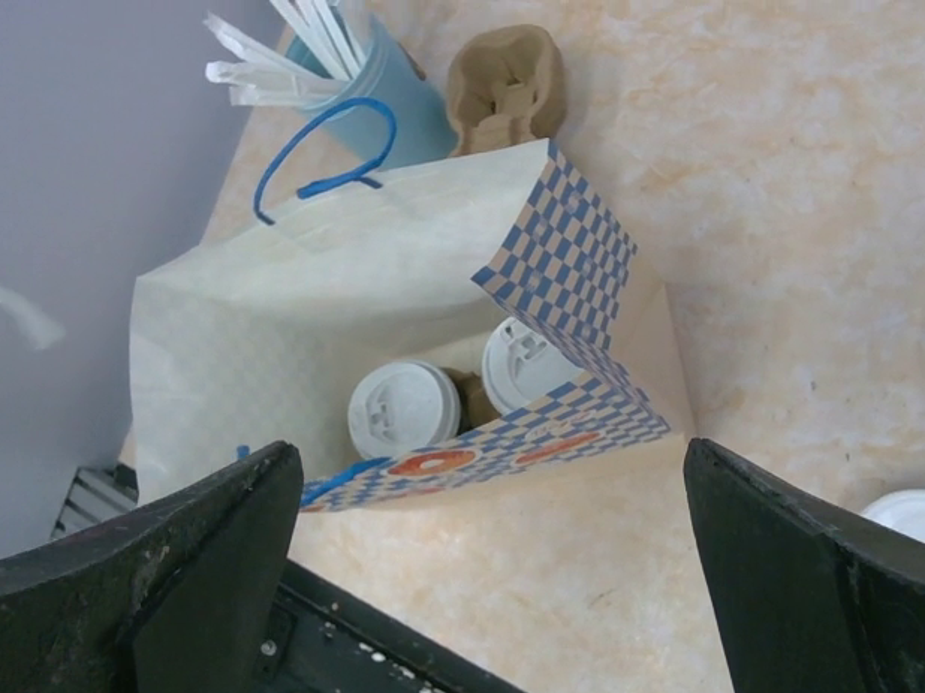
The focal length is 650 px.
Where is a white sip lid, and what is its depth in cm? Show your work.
Pixel: (404, 400)
Opposite edges: (350, 422), (456, 390)
Size in the image = √((456 - 350)² + (422 - 390)²) = 111 px
True size ≈ 8.6 cm
Distance = focal length × true size / size in the image = 650 × 8.6 / 111 = 50.4 cm
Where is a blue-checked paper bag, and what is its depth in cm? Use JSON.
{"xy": [388, 270], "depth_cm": 44.3}
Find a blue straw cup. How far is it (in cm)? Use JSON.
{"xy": [388, 81], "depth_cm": 56.4}
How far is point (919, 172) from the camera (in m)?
0.484
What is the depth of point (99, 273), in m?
0.778
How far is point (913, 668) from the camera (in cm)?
6.7
